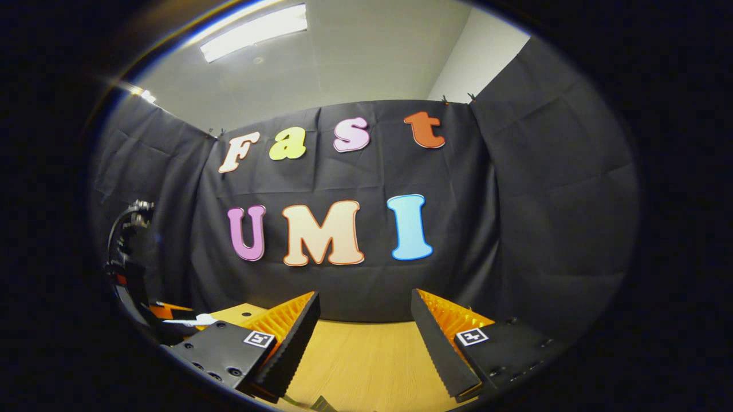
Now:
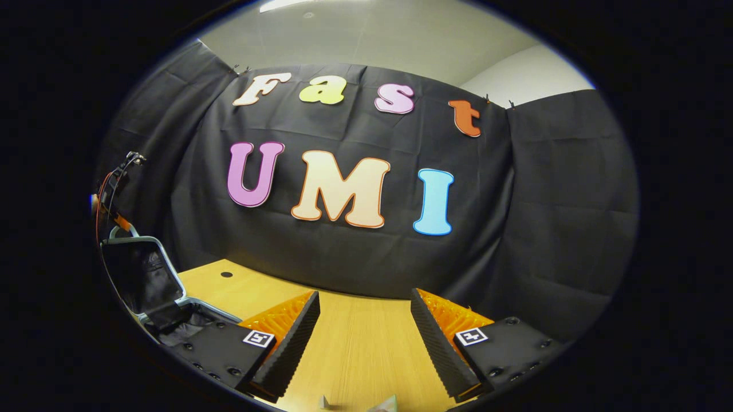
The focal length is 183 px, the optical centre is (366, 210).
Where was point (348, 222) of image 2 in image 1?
[332, 263]
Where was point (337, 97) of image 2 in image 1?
[300, 149]
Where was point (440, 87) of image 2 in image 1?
[393, 107]
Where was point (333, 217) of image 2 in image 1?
[318, 260]
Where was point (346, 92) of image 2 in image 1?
[307, 142]
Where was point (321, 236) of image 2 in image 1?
[313, 276]
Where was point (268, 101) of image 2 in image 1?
[246, 165]
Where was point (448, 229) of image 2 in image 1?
[429, 250]
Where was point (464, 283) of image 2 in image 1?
[467, 297]
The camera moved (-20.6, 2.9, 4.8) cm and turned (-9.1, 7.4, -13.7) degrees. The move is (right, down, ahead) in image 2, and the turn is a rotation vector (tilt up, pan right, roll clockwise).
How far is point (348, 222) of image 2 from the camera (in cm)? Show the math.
Same point in image 1: (332, 263)
Lens distortion: too large to triangulate
Depth by eye ≈ 67.9 cm
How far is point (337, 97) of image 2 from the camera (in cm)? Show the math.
Same point in image 1: (300, 149)
Lens distortion: too large to triangulate
Depth by eye ≈ 71.3 cm
